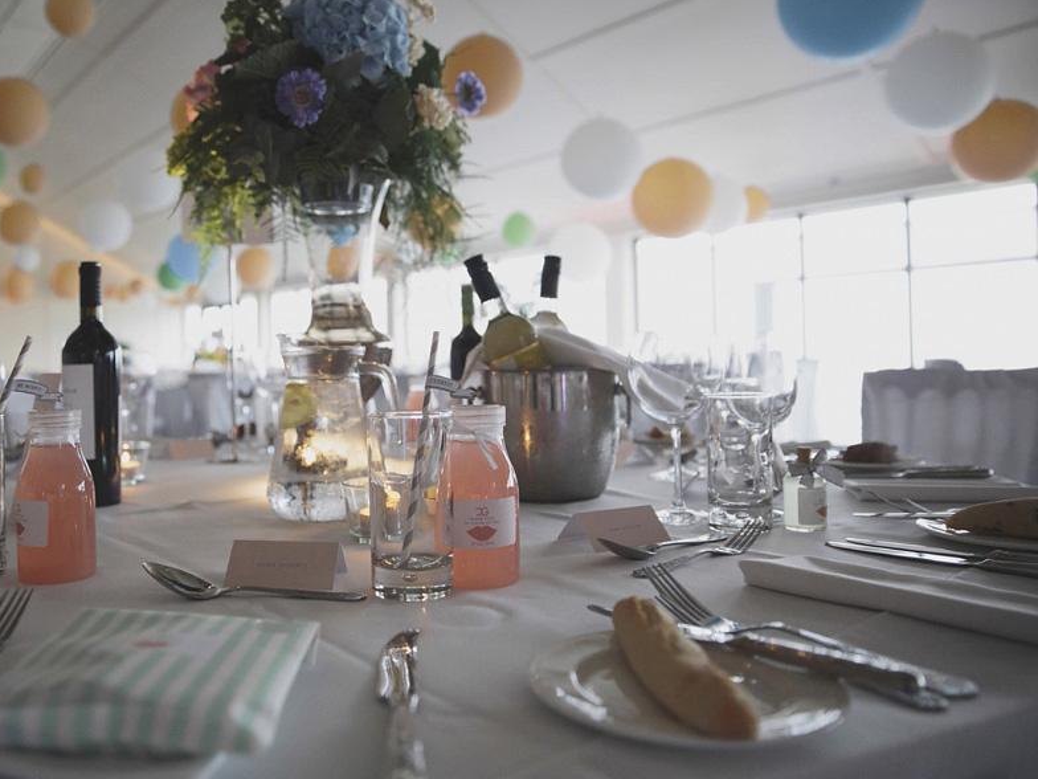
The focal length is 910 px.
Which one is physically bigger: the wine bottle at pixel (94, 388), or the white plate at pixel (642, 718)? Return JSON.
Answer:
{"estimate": "wine bottle"}
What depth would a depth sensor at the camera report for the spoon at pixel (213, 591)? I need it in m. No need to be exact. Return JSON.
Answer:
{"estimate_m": 0.64}
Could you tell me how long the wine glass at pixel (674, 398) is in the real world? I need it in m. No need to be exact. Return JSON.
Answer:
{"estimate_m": 0.19}
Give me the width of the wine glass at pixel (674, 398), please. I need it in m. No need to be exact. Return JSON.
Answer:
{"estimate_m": 0.09}
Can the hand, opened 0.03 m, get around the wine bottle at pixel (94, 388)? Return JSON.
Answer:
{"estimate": false}
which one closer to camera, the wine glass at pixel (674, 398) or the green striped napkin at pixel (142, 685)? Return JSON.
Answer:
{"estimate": "green striped napkin"}
